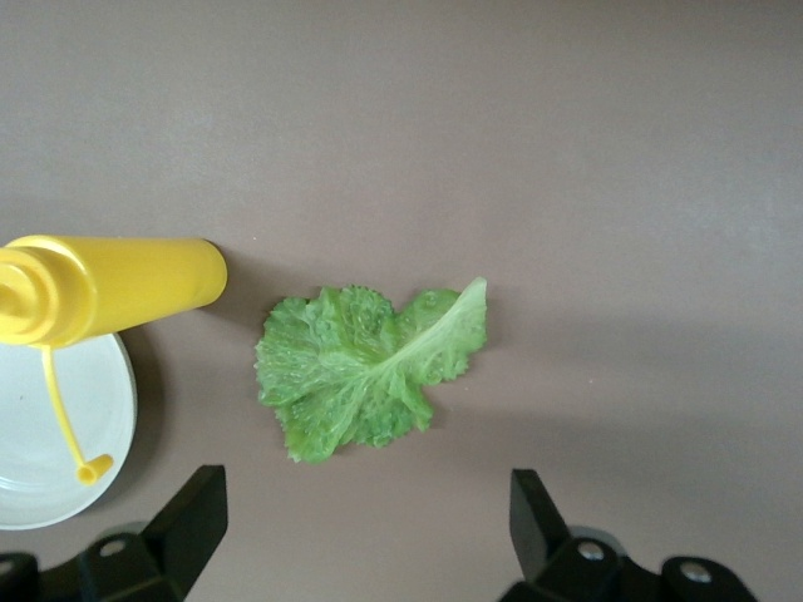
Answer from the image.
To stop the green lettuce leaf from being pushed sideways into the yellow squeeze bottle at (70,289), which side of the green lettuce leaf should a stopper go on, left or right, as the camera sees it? left
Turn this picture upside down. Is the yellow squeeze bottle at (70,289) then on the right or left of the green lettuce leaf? right
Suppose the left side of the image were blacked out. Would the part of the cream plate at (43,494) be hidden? yes
